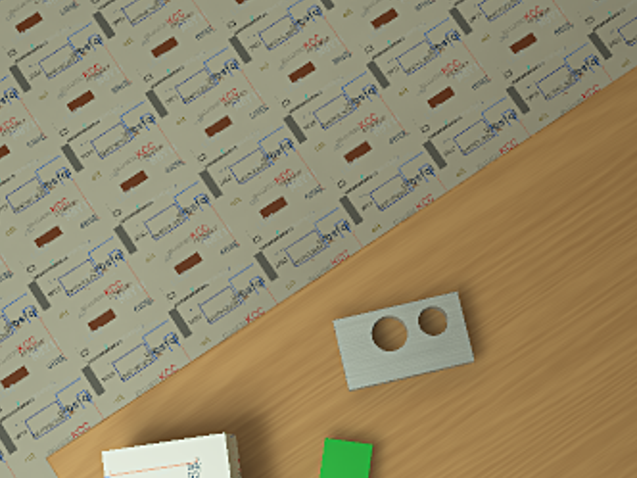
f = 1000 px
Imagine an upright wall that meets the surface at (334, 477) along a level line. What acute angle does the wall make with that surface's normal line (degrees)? 0 degrees
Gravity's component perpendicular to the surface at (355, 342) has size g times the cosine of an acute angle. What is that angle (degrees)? 0 degrees
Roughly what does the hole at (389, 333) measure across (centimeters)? 3.4 cm
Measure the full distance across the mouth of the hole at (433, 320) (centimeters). 2.8 cm
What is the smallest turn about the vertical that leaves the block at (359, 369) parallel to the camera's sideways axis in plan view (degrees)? 13 degrees
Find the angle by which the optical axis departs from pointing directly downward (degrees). 13 degrees
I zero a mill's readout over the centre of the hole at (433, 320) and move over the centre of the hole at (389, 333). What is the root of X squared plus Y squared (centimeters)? 4.3 cm
